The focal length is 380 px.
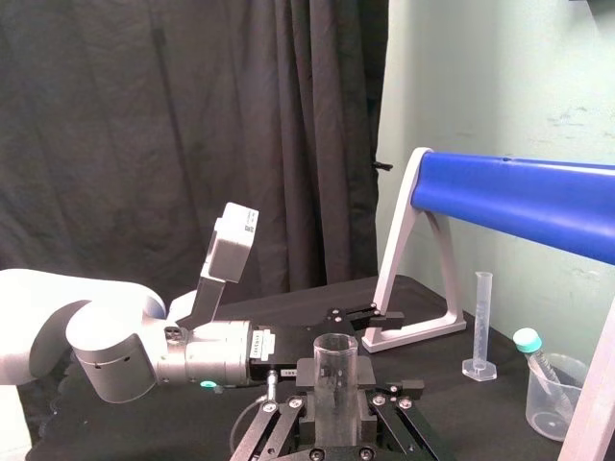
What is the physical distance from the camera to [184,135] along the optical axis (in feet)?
3.52

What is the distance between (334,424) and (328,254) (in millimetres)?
786

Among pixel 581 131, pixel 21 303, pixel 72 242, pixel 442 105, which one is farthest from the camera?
pixel 72 242

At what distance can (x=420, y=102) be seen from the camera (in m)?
1.10

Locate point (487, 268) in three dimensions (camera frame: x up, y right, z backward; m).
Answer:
(-0.079, 0.439, -0.938)

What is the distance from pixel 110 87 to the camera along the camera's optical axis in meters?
1.01

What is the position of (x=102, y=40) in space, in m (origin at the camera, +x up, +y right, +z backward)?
(0.515, -0.548, -0.984)

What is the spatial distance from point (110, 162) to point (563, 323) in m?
1.18

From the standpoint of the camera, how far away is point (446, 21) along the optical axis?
947 mm

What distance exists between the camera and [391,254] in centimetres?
50.5

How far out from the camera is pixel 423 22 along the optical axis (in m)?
1.03

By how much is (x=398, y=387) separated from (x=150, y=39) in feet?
3.52

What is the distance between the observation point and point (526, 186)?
0.34 metres

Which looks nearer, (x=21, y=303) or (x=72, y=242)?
(x=21, y=303)

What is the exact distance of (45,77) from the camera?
3.233 ft

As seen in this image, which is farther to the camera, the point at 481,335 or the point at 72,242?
the point at 72,242

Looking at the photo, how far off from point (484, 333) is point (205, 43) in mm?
991
